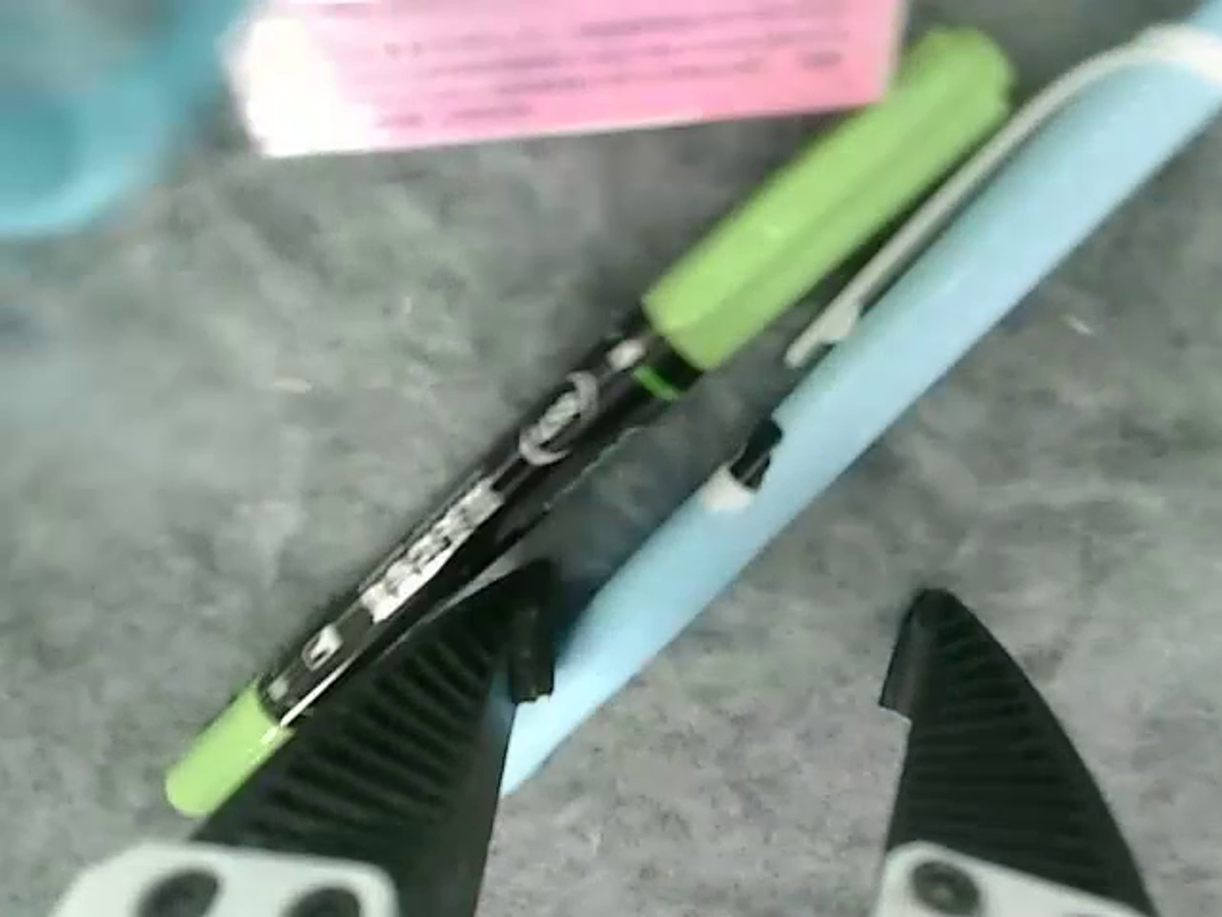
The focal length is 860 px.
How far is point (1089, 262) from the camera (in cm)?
10.2
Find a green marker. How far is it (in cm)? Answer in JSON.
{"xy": [833, 199], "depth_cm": 9.3}
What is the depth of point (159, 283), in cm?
10.4
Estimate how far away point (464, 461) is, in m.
0.115
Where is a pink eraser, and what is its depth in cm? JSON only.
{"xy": [333, 75], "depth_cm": 9.3}
